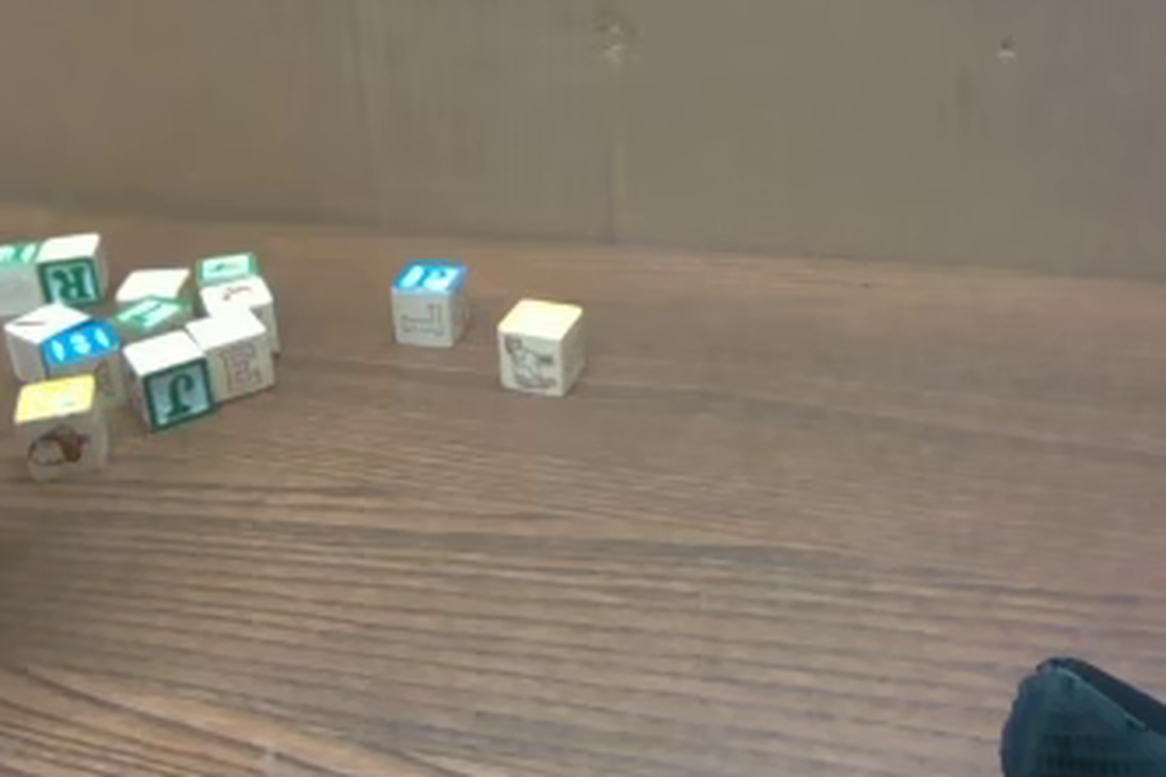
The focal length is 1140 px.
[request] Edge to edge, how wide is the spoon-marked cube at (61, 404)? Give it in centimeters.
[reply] 3.4
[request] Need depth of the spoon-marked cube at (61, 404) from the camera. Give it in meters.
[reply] 0.466
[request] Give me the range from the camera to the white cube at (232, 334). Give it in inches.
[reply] 20.2
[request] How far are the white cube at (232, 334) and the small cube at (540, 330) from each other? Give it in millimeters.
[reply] 139
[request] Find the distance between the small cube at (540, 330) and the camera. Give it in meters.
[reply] 0.492
